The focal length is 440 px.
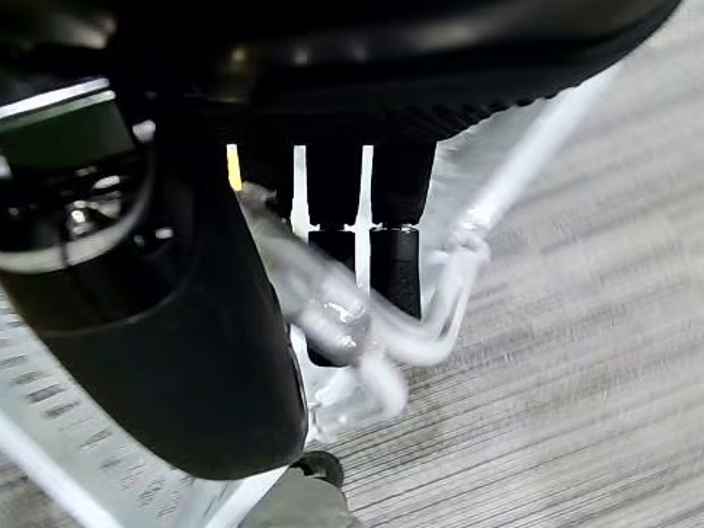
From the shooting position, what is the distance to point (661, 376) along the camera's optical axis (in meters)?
0.622

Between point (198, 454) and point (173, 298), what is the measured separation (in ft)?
0.115

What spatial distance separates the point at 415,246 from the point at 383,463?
0.538 meters

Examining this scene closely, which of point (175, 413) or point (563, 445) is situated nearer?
point (175, 413)

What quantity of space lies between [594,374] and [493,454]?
0.174 metres

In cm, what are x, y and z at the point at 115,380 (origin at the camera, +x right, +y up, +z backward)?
(-3.5, -1.7, -6.1)

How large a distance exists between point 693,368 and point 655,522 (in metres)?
0.205

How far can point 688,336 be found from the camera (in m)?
0.639

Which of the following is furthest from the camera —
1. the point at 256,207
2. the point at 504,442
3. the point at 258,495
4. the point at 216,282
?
the point at 504,442

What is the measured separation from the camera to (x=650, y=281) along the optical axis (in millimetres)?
660

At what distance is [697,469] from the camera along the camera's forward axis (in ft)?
1.938

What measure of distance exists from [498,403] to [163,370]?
61.5cm

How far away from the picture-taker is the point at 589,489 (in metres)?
0.582

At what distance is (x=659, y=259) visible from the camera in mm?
669

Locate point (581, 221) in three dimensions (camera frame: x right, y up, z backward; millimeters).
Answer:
(332, 61, -684)

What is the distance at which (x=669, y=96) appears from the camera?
2.456ft

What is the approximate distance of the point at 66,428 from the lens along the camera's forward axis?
0.946ft

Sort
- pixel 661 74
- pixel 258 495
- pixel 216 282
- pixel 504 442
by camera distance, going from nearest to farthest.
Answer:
pixel 216 282 → pixel 258 495 → pixel 504 442 → pixel 661 74

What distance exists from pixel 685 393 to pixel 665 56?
0.531 meters

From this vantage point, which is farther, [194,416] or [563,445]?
[563,445]

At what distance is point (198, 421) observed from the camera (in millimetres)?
71

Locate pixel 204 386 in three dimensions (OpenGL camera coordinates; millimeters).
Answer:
(-24, -20, -67)

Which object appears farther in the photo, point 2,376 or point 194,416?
point 2,376
